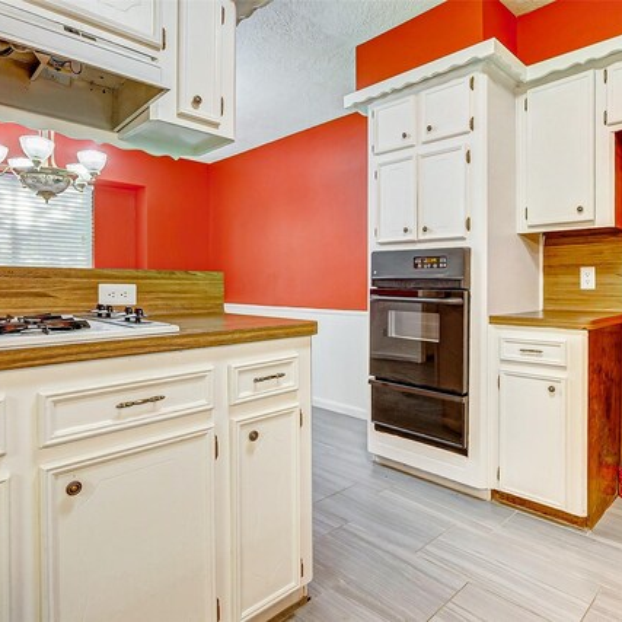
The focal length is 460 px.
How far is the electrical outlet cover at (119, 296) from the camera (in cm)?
164.8
